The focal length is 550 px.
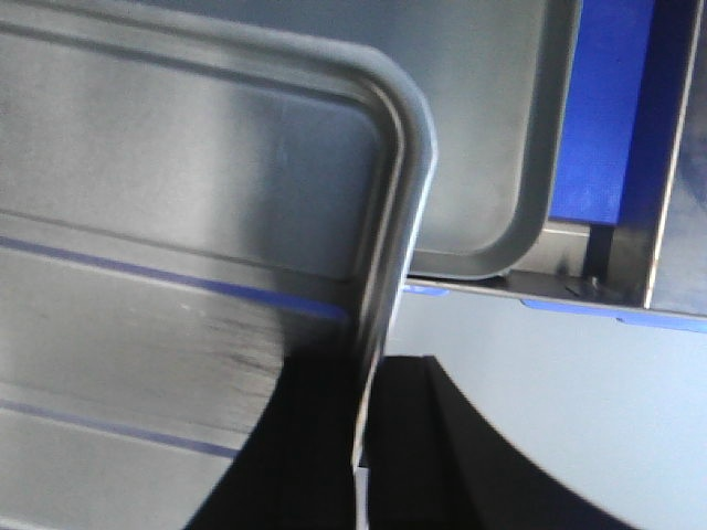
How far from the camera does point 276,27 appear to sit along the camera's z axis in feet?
0.879

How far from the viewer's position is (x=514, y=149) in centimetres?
26.2

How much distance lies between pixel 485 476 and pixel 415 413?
0.071 ft

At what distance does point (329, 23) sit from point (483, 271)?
139 millimetres

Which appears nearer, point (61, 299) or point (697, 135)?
point (61, 299)

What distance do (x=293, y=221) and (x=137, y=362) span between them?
5.3cm

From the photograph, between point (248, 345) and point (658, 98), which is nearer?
point (248, 345)

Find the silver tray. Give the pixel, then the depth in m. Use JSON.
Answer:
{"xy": [189, 188], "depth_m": 0.115}

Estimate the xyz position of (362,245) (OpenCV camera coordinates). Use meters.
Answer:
(0.002, 0.000, 0.118)

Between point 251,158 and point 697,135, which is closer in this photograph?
point 251,158

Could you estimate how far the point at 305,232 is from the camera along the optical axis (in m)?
0.117

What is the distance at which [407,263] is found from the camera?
109mm

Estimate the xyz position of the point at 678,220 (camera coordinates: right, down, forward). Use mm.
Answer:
(143, -12, 241)

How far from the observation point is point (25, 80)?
11.8cm

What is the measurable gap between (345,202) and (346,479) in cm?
5.9

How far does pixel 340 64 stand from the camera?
10.7cm

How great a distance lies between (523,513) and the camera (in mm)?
61

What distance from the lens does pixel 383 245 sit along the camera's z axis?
0.371ft
